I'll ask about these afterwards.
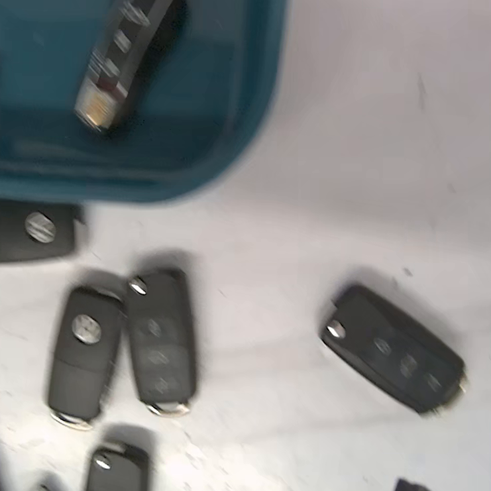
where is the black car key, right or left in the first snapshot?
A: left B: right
B

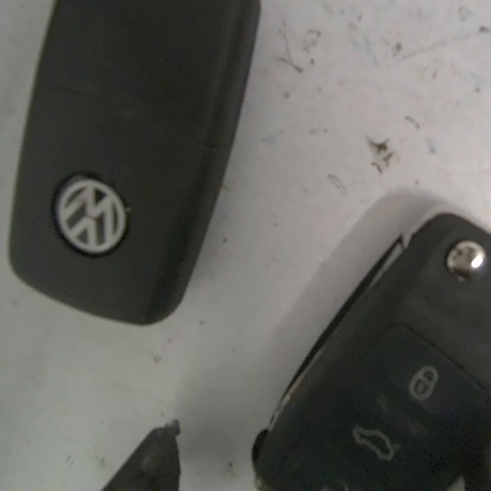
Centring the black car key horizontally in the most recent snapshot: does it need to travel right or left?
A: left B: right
B

